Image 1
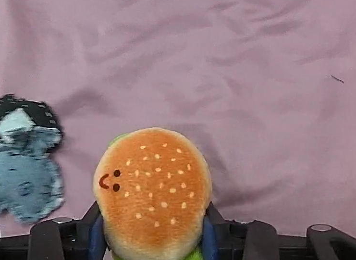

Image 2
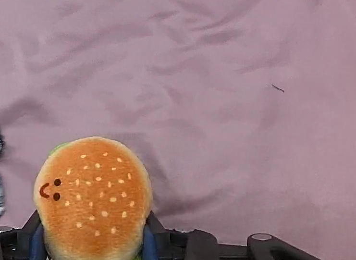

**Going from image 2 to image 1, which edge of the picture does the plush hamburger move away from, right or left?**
left

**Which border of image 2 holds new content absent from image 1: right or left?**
right

